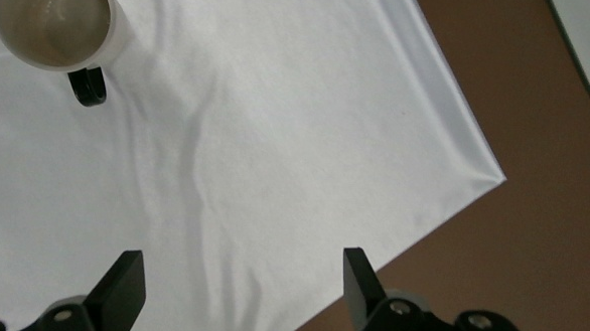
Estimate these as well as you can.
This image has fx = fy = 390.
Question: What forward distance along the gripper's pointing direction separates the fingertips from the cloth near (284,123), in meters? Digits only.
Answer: 0.286

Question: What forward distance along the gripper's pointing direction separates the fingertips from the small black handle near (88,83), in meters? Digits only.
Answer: 0.216

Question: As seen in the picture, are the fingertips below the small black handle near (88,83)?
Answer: yes

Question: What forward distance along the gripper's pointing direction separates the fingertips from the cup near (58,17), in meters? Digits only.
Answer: 0.239

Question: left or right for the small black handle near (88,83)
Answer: left

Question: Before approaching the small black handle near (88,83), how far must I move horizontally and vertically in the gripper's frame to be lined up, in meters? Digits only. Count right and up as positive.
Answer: (-0.160, 0.068)

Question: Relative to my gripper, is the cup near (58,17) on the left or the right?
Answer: left

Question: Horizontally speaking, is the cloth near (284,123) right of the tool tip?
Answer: yes

